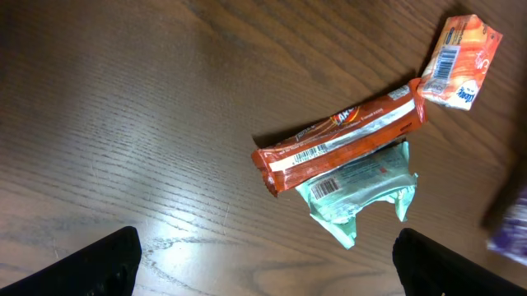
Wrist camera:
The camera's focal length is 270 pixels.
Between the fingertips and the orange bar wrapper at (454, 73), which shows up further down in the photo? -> The fingertips
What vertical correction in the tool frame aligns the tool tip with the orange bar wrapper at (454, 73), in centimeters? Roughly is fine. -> Up: 3 centimeters
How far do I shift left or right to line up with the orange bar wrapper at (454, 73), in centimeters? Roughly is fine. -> Right: 17 centimeters
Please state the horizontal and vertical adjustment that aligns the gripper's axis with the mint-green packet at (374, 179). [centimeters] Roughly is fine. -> Right: 10 centimeters and down: 6 centimeters
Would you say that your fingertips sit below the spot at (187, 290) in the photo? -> No
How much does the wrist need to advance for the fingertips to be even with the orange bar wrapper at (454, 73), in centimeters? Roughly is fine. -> 17 centimeters
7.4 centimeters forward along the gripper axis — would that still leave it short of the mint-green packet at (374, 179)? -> Yes
